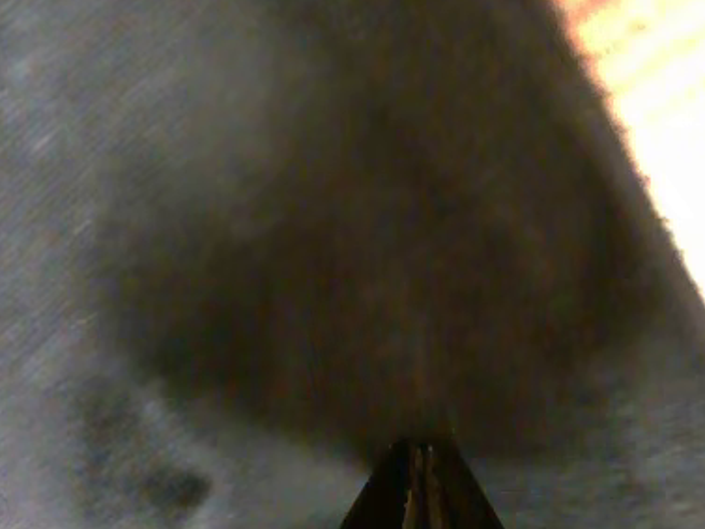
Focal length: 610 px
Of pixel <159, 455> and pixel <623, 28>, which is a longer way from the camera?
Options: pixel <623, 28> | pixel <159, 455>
pixel <159, 455>
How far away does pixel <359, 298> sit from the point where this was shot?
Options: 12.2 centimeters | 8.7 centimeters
8.7 centimeters
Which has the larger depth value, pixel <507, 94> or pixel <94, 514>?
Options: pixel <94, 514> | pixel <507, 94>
pixel <94, 514>
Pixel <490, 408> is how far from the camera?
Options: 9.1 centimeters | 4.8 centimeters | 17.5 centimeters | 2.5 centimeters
9.1 centimeters
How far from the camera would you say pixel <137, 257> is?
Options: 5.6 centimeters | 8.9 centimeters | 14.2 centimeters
8.9 centimeters
